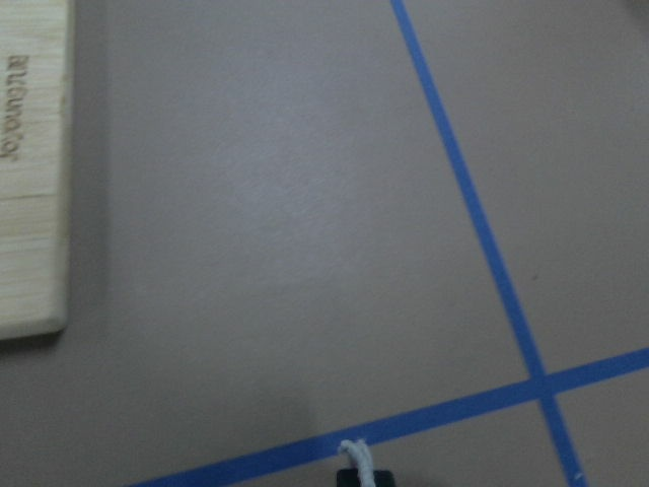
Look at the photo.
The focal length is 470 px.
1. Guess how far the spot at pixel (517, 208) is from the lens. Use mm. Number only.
288
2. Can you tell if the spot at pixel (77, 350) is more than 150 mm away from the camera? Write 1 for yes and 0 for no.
1
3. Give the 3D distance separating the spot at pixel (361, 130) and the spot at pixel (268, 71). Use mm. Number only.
72
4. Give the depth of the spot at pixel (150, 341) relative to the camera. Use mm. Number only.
223
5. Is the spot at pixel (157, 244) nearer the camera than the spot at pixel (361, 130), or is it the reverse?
spot at pixel (157, 244)
